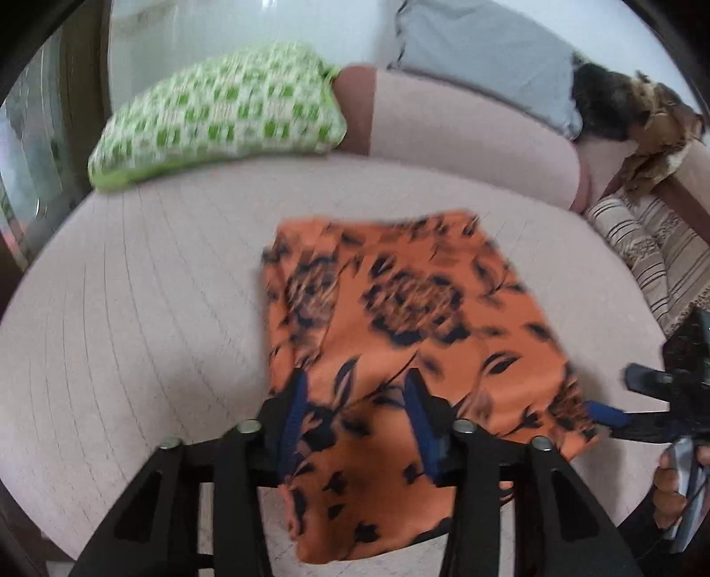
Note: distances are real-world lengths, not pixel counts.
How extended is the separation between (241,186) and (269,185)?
45mm

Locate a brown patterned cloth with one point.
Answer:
(657, 129)

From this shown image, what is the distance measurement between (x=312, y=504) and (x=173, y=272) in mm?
253

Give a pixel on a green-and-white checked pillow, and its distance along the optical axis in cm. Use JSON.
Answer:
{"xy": [222, 116], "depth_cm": 33.9}

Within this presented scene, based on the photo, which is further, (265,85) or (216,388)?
(265,85)

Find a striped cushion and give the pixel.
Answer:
(652, 253)

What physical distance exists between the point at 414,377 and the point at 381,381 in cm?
5.5

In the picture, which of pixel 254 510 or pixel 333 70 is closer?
pixel 254 510

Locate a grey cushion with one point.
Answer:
[484,58]

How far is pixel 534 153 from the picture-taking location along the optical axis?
525mm

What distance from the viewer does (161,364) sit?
0.180 meters

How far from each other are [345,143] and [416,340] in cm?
51.0

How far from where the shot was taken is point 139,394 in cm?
15.8

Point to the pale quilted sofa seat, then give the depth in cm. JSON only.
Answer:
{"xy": [155, 311], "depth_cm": 21.0}

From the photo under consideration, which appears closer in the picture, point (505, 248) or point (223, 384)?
point (223, 384)

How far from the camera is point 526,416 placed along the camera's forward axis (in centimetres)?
15.9

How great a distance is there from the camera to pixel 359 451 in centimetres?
13.9

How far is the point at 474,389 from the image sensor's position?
0.168 m

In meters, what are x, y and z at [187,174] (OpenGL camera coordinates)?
(-0.304, 0.238, -0.390)

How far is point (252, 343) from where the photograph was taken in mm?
208

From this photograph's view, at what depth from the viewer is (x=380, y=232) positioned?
0.284 metres

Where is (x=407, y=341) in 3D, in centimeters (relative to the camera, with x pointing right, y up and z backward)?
(3.6, -2.5, -18.7)
